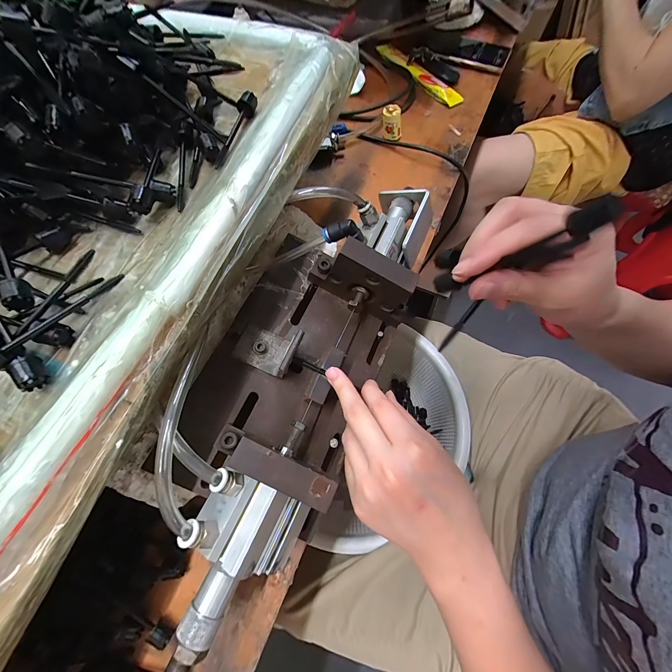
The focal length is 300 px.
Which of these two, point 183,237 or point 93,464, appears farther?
point 183,237

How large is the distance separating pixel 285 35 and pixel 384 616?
0.67m

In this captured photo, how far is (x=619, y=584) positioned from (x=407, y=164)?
0.49 m

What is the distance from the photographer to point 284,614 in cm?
39.8

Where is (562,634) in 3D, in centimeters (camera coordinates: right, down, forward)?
(20.2, 26.6, 26.9)

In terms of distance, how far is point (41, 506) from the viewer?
148 mm

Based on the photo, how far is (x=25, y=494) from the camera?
0.476 ft

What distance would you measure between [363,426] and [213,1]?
2.351ft

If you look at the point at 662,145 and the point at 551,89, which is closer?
the point at 662,145

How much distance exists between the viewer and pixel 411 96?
0.51m

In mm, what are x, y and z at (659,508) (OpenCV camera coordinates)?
(214, 114, 199)

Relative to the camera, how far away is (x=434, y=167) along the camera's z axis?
0.44 m

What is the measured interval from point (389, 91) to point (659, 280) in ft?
2.78

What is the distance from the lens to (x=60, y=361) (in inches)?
7.31

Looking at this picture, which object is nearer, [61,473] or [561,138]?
[61,473]

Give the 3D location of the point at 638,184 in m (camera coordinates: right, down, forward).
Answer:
(0.667, -0.333, 0.664)

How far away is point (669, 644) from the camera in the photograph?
6.33 inches

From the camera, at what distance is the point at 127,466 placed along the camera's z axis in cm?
24.1

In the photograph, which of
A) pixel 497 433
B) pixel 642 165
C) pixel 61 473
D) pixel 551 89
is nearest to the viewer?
pixel 61 473

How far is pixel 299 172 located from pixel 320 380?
179mm

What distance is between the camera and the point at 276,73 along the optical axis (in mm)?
288

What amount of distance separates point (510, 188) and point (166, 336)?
0.70m

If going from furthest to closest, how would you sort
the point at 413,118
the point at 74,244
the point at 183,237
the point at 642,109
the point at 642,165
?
the point at 642,165 → the point at 642,109 → the point at 413,118 → the point at 74,244 → the point at 183,237
